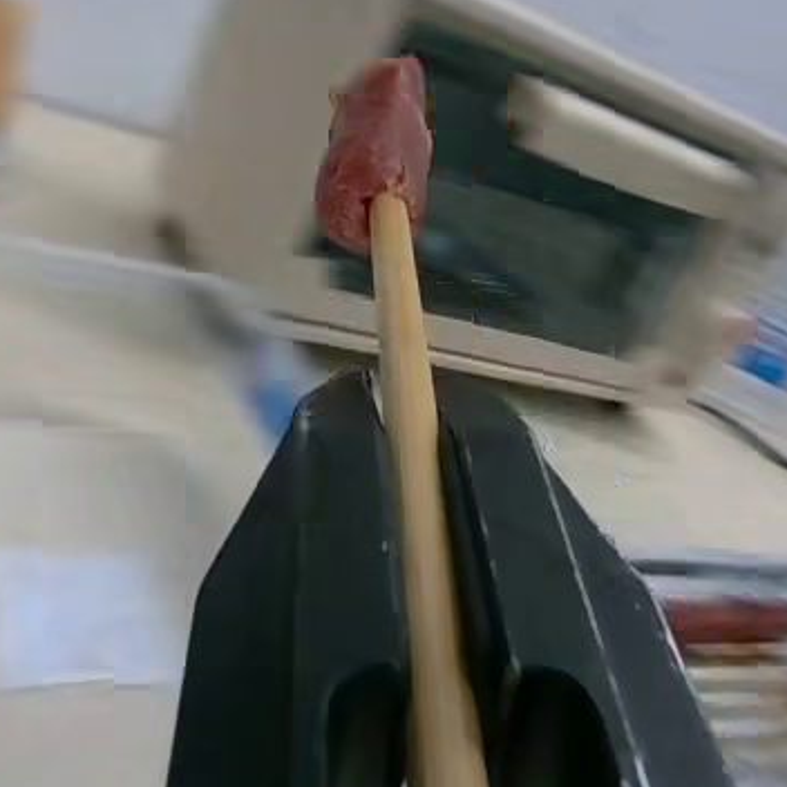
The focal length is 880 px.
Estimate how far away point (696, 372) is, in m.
0.52
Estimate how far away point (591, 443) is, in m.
0.47
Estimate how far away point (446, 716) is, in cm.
6.1
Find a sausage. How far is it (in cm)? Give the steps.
Pixel: (381, 144)
Opposite edges: (328, 149), (428, 158)
Size in pixels = sqrt((428 - 328)**2 + (158 - 149)**2) = 100 px
Real size ~ 1.7 cm
Distance = focal length * real size / size in pixels = 880 * 1.7 / 100 = 15.0 cm
